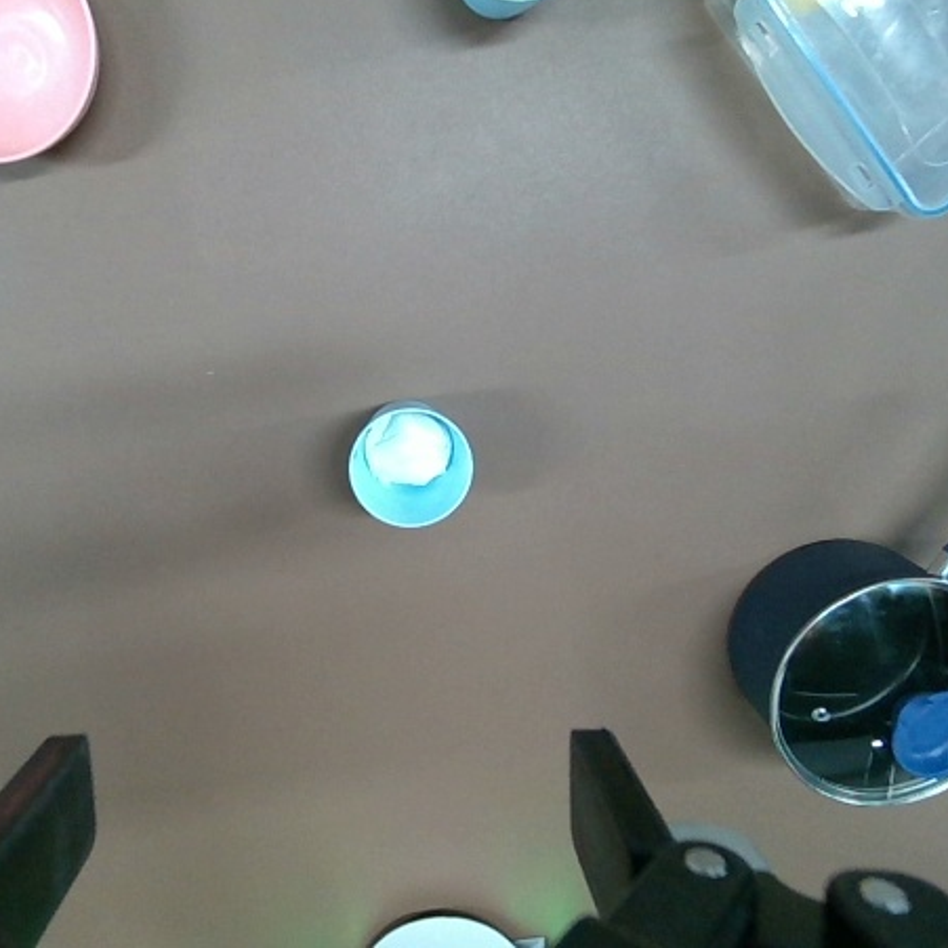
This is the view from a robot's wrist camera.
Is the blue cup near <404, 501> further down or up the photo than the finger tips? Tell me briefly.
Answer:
In the photo, the blue cup near <404, 501> appears further up.
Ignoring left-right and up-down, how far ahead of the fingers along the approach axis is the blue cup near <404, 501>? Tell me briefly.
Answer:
Looks like 387 mm.
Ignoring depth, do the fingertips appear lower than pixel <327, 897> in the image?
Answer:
No.
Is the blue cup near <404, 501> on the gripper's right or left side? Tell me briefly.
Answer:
Hmm, right.
